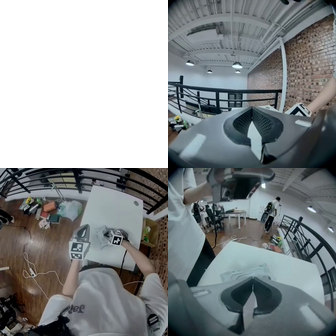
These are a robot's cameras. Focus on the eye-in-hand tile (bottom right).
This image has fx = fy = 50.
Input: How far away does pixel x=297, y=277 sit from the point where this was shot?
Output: 0.6 ft.
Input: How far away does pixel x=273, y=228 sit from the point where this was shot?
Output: 9.4 ft.
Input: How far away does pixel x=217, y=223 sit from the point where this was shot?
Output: 5.7 ft.
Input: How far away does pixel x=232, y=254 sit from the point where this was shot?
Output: 0.9 ft.
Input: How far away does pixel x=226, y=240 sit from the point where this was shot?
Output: 5.5 ft.
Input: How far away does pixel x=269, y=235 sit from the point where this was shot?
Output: 7.2 ft.
